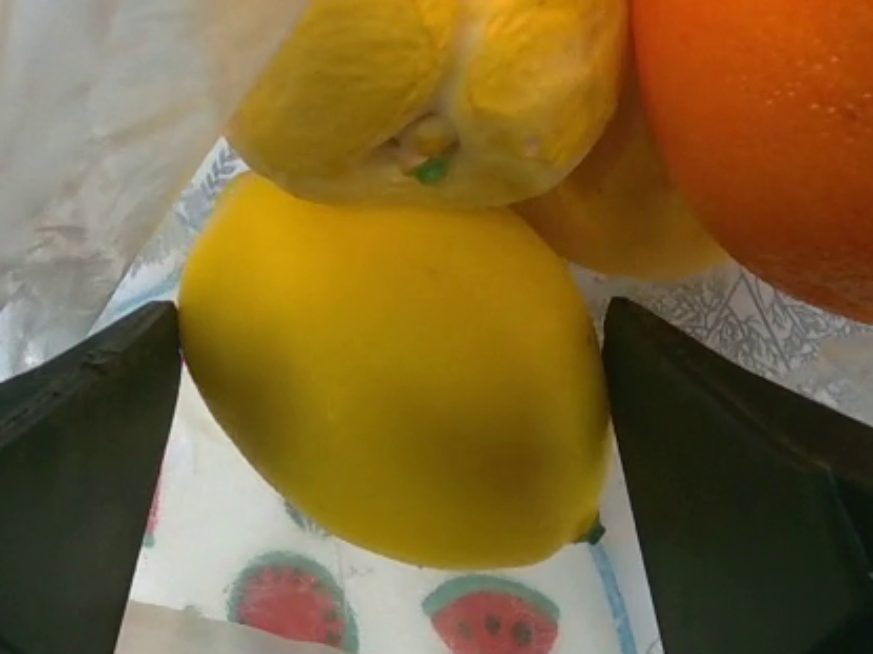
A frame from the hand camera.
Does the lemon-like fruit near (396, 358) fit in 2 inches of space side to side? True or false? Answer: False.
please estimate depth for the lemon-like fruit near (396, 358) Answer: 4.7 inches.
